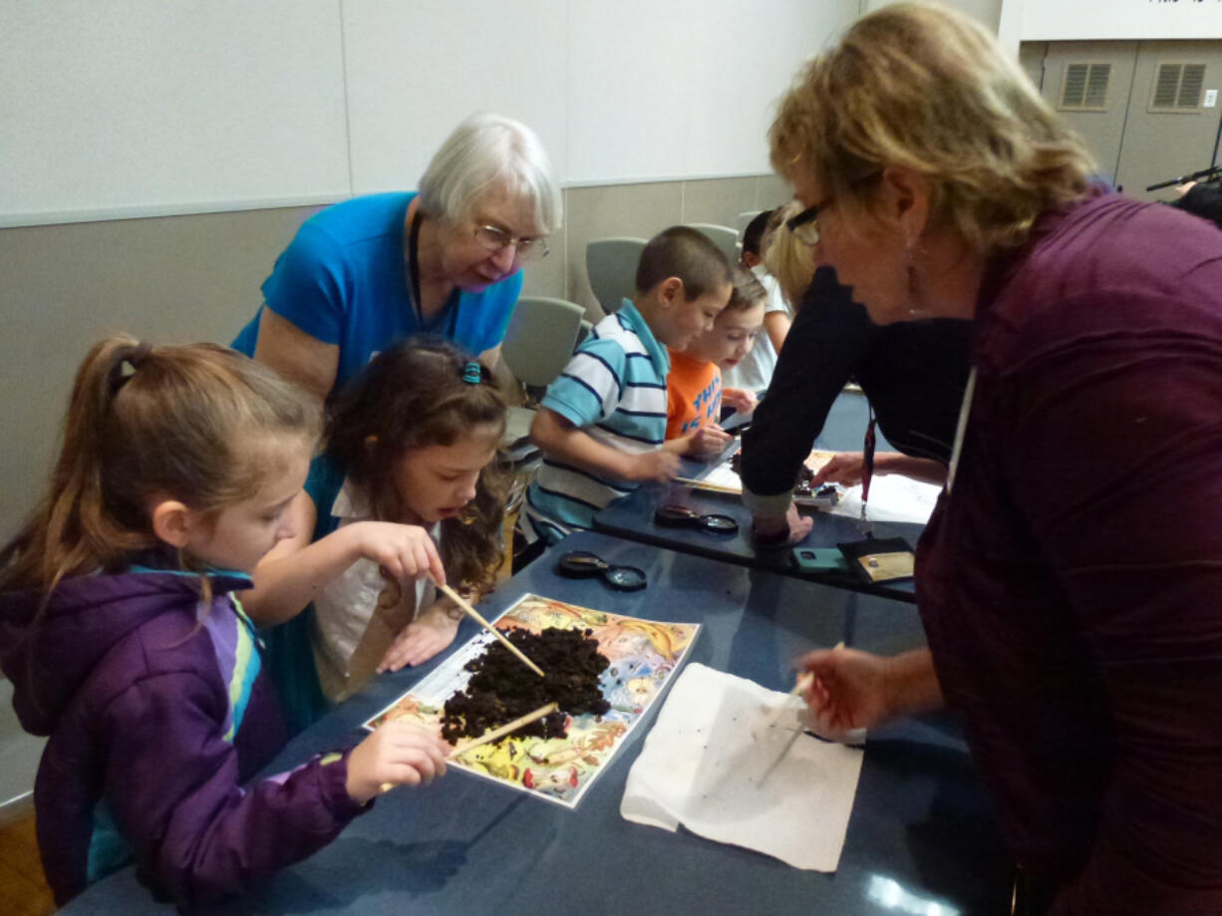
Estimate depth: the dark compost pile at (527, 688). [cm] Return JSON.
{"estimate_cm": 131.9}
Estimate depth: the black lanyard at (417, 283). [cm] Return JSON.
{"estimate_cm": 183.5}
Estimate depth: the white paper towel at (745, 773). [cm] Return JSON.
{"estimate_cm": 122.3}
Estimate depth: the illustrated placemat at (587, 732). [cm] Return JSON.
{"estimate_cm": 127.4}
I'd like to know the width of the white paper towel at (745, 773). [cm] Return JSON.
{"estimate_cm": 22.6}
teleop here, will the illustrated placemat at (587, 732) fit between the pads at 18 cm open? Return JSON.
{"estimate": false}
